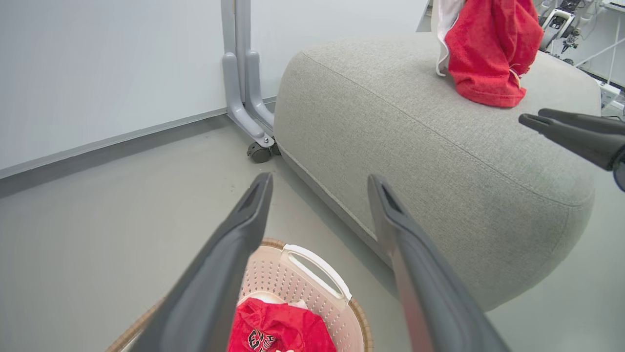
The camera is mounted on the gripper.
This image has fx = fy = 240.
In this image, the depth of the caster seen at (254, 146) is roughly 667mm.
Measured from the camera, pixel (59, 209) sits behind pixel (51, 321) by 134mm.
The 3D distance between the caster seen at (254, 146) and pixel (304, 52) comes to 294mm.
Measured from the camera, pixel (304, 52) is 477mm away.
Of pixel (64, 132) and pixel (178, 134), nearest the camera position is pixel (64, 132).
